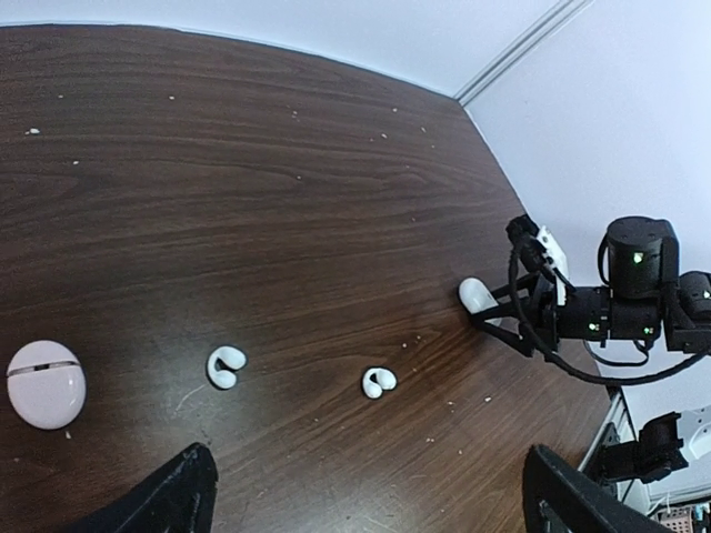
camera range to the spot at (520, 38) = 0.627 m
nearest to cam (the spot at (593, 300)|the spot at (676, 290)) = The spot at (676, 290)
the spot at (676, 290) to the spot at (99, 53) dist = 0.614 m
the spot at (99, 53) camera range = 0.269 m
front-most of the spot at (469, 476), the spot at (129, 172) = The spot at (129, 172)
